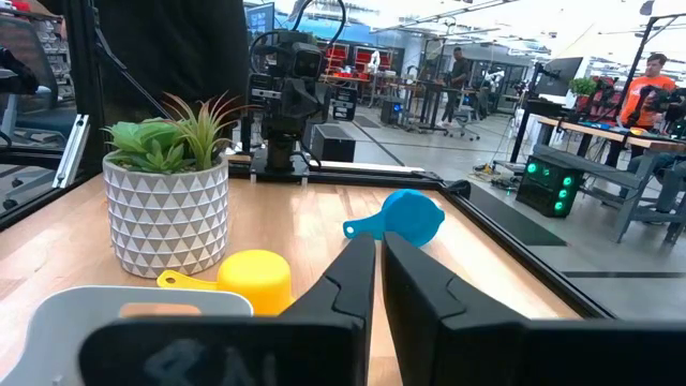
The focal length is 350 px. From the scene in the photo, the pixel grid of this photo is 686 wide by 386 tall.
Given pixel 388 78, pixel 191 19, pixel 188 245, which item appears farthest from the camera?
pixel 388 78

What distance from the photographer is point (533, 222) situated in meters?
3.105

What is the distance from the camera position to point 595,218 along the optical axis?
3384mm

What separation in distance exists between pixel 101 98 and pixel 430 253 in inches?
26.18

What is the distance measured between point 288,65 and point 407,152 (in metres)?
3.624

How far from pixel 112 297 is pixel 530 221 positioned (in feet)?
11.223

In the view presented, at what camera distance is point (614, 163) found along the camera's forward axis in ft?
10.837

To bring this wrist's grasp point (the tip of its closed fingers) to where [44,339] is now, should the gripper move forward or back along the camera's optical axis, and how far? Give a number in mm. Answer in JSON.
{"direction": "forward", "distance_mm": 119}

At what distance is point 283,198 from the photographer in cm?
65.6

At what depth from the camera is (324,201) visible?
66.7 cm

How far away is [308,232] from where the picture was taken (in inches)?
21.26

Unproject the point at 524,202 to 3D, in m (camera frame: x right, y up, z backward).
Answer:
(1.880, -0.082, -3.611)

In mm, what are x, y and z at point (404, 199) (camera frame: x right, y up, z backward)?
(83, -8, -494)

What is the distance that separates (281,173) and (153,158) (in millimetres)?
381

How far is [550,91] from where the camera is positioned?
3.667 m

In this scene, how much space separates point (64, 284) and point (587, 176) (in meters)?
4.091

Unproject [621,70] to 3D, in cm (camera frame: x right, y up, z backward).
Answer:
(273.4, 123.5, -338.5)

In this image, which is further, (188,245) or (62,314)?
(188,245)

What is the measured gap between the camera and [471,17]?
4538 mm

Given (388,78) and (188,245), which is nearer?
(188,245)

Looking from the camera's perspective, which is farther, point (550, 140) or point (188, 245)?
point (550, 140)

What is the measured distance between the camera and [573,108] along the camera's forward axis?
11.153 ft

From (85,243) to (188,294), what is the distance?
11.22 inches

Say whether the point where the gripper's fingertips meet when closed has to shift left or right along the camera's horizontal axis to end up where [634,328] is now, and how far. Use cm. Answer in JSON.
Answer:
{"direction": "right", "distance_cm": 1.8}

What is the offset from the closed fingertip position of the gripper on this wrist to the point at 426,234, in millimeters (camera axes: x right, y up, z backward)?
(108, -41, -401)

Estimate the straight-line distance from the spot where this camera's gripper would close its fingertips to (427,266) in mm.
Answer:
28

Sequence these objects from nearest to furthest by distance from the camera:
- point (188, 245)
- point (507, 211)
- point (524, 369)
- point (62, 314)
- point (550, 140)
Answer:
point (524, 369) < point (62, 314) < point (188, 245) < point (507, 211) < point (550, 140)
